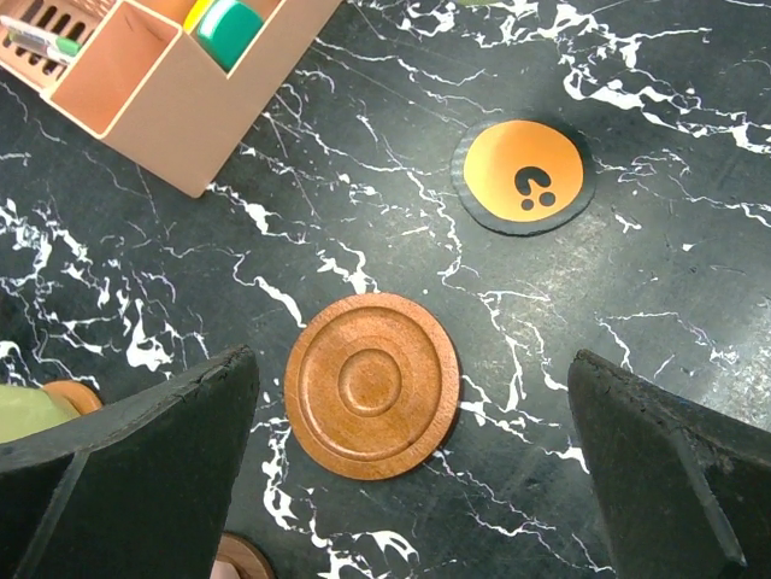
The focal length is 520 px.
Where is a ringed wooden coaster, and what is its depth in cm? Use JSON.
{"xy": [372, 384], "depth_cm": 31.1}
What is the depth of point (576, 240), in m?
0.31
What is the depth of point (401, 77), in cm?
36.6
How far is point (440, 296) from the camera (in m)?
0.32
